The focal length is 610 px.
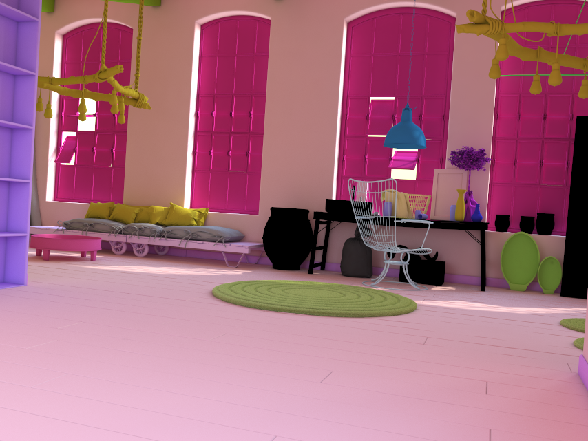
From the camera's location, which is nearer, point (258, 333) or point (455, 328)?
point (258, 333)

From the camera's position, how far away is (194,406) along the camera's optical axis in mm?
2480

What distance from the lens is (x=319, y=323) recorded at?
4499mm

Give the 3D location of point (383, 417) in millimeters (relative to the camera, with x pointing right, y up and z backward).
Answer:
(367, -809, -2510)

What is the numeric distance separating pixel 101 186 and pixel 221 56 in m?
2.92

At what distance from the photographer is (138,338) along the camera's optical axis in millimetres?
3605

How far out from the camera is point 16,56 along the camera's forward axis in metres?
5.35

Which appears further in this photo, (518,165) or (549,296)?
(518,165)

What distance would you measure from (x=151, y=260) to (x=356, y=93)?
12.2 ft

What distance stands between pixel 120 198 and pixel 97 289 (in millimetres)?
4712

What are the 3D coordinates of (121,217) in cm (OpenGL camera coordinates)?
(-258, 4, -906)

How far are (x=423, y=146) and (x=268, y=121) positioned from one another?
2.45 metres

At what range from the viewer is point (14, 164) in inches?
211

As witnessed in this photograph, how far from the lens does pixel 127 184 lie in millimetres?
9597

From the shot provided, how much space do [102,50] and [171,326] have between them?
427 cm

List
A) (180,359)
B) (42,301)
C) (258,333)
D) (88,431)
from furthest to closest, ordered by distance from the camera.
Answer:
(42,301) > (258,333) > (180,359) > (88,431)

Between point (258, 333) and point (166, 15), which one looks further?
point (166, 15)

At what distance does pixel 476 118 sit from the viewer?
7.99 m

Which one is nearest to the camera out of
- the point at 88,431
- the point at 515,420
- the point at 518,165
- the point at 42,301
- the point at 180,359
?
the point at 88,431

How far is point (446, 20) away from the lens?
830 cm

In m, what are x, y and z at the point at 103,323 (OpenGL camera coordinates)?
(-1.25, -0.68, -3.95)

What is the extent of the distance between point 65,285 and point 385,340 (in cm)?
305

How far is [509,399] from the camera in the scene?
2901 millimetres
